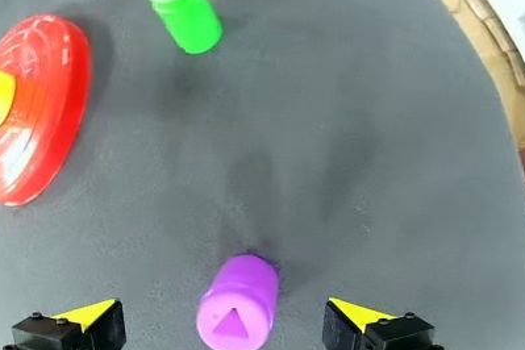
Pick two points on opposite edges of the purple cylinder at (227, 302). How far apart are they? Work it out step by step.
Real span ≈ 3.0 cm
Opposite edges: (202, 296), (275, 314)
Apparent span = √((275 − 202)² + (314 − 296)²) = 75 px
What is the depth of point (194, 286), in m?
0.164
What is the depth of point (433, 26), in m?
0.120
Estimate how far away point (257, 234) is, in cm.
15.5
